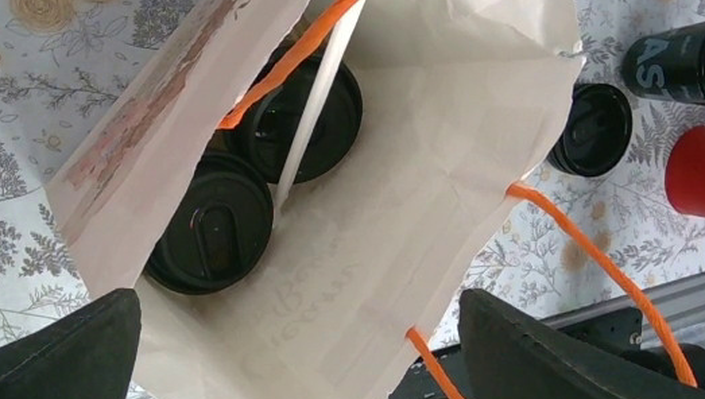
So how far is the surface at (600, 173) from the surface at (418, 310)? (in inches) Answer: Around 16.4 in.
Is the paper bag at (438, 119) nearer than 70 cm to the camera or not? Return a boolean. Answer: True
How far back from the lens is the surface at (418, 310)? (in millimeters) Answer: 243 mm or so.
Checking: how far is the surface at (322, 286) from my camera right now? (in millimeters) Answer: Roughly 308 mm.
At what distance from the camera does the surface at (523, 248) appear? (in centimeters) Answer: It's 61.7 cm away.
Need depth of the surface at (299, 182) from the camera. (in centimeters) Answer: 37.7 cm, roughly.
